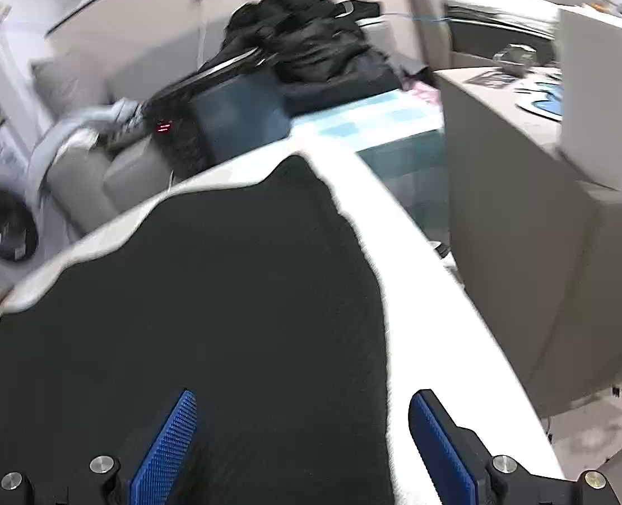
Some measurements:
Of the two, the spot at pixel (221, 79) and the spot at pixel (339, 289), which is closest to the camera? The spot at pixel (339, 289).
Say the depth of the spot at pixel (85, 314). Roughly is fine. ~0.27 m.
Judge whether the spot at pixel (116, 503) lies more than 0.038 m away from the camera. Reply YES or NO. YES.
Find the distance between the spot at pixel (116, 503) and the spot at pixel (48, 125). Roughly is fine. ~1.72 m.
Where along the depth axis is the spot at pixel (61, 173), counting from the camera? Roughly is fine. ~1.05 m.
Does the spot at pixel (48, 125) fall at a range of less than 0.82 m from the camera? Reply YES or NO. NO.
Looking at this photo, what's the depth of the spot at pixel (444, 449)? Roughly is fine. ~0.07 m.
